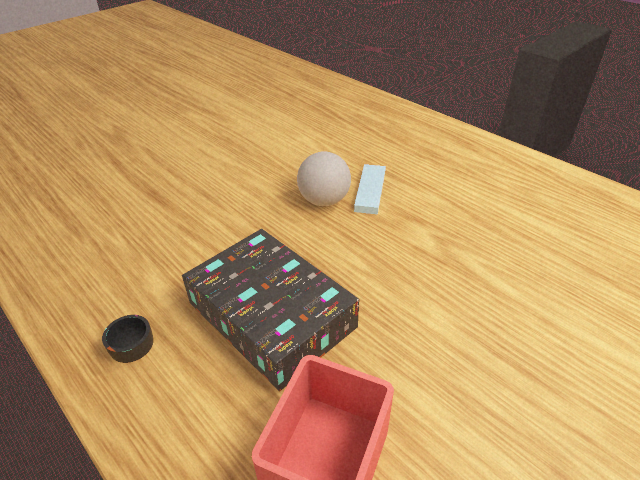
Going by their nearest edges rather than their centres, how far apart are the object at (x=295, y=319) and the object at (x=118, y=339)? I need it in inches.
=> 2
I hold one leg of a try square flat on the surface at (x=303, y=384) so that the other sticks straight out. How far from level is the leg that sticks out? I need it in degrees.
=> 0
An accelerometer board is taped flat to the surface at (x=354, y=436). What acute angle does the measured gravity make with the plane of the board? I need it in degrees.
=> 90
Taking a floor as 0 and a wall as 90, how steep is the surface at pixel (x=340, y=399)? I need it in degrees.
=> 90
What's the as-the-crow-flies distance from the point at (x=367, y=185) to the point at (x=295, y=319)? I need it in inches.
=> 10
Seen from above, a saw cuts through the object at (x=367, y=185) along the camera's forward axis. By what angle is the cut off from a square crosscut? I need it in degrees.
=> 79
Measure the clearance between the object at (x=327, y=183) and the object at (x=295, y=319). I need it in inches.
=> 4
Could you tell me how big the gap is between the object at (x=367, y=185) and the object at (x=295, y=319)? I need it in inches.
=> 5
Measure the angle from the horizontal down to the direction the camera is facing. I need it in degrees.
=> 41
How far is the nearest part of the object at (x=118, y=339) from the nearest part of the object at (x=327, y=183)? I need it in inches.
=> 9
